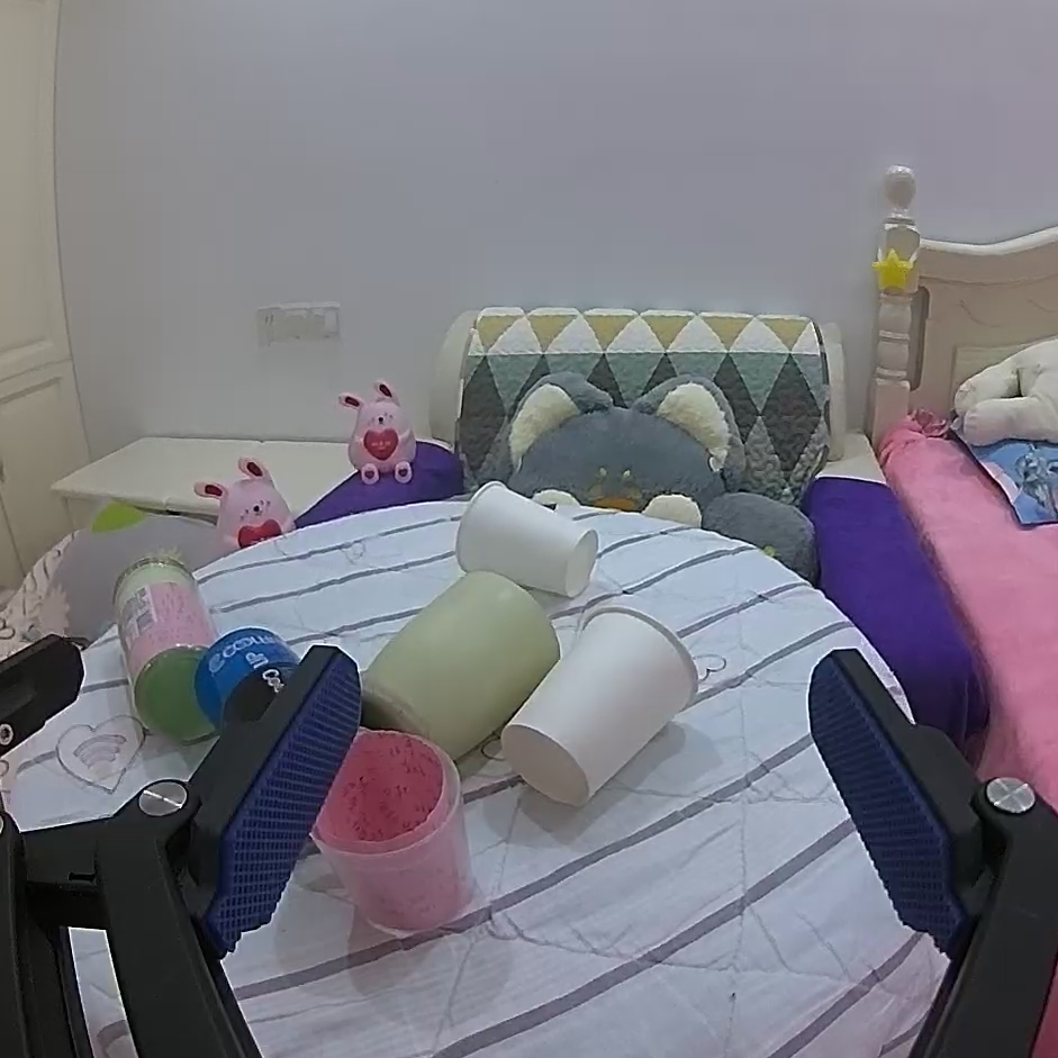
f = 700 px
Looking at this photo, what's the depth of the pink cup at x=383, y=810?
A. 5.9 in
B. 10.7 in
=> B.
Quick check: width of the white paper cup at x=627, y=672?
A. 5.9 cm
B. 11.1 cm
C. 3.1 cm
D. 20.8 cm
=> A.
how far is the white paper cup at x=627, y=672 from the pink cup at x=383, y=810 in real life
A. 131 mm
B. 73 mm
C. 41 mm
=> A.
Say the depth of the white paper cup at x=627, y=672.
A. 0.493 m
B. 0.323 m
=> B.
